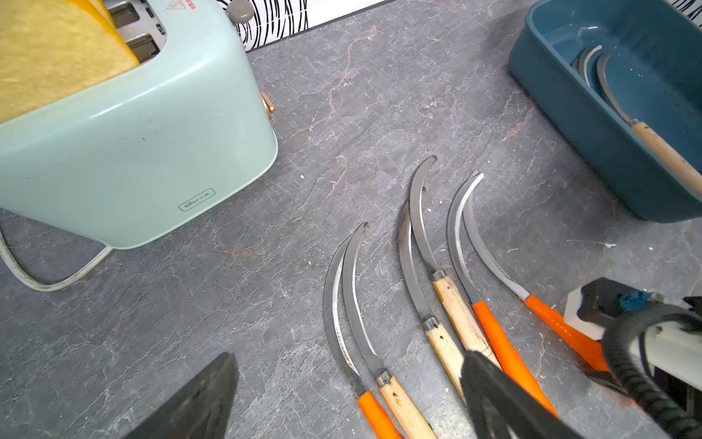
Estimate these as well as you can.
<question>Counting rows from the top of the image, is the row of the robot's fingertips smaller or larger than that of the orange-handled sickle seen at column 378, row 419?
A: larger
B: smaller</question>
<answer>B</answer>
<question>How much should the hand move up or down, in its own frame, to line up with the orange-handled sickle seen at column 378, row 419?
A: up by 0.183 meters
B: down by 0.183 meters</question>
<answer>B</answer>
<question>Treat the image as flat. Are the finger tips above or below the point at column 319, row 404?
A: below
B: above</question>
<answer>B</answer>
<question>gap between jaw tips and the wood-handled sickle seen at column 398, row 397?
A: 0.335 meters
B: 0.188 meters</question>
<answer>B</answer>
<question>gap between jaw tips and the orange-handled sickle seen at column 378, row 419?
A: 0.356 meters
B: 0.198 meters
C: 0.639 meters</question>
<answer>B</answer>
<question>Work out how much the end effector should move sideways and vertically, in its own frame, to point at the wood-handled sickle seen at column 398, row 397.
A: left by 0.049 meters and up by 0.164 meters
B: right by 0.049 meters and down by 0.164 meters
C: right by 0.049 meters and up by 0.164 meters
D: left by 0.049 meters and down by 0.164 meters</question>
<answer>B</answer>
